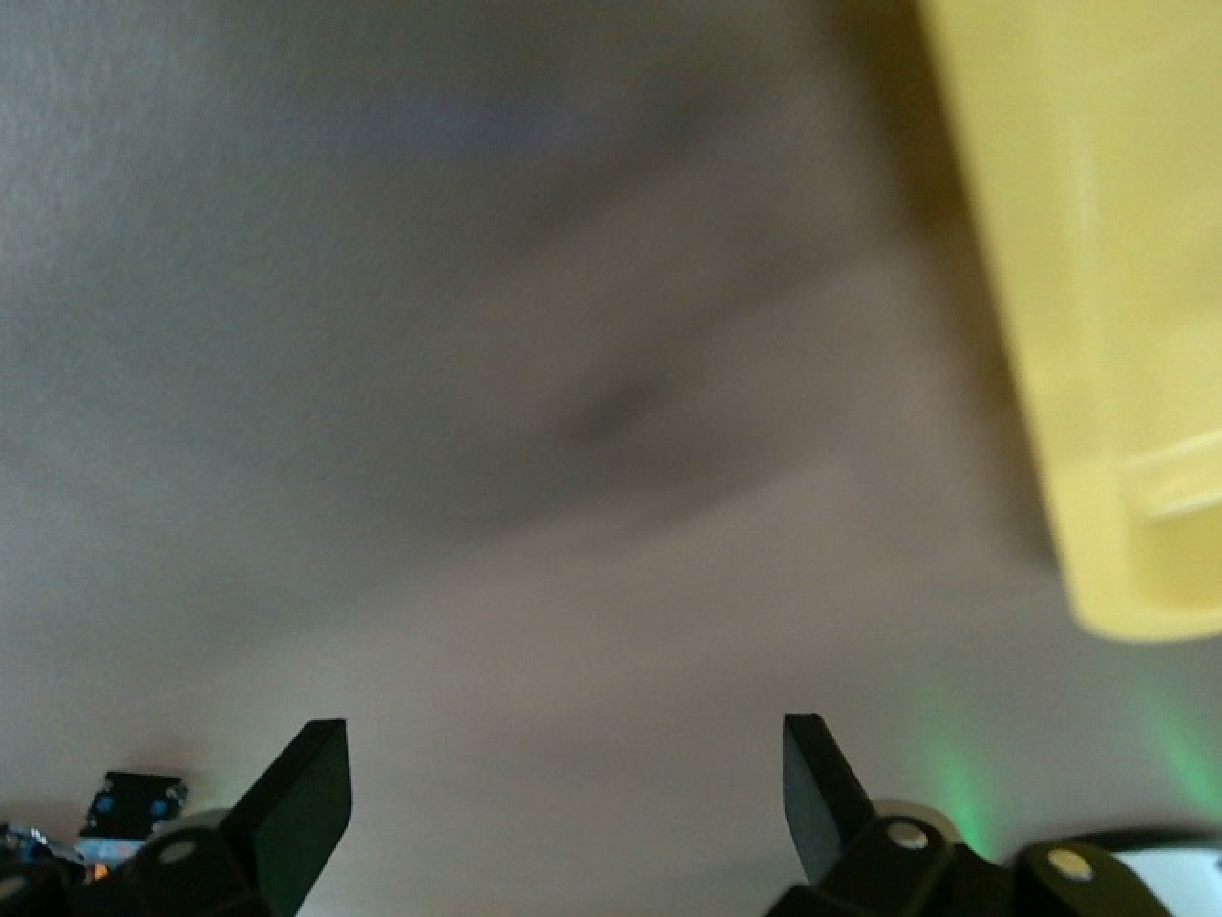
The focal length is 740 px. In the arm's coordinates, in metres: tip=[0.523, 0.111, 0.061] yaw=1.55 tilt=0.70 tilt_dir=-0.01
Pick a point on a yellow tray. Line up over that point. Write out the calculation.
Yellow tray: at (1083, 104)
Going straight down, the gripper lands at: (573, 503)
Offset right in the picture ≈ 0.091 m
Offset up in the picture ≈ 0.112 m
Picture right, in the arm's axes = (cos(yaw), sin(yaw)) = (cos(1.55), sin(1.55)) = (0.021, 1.000)
Picture up, in the arm's axes = (-sin(yaw), cos(yaw)) = (-1.000, 0.021)
Move = offset right × picture right + offset up × picture up = 0.091 × (0.021, 1.000) + 0.112 × (-1.000, 0.021) = (-0.110, 0.093) m
New position = tip + move = (0.523, 0.111) + (-0.110, 0.093) = (0.413, 0.204) m
Length of the move = √((-0.110)² + 0.093²) = 0.144 m
Lined up already (within 0.02 m)? 0.144 ≥ 0.02, so no
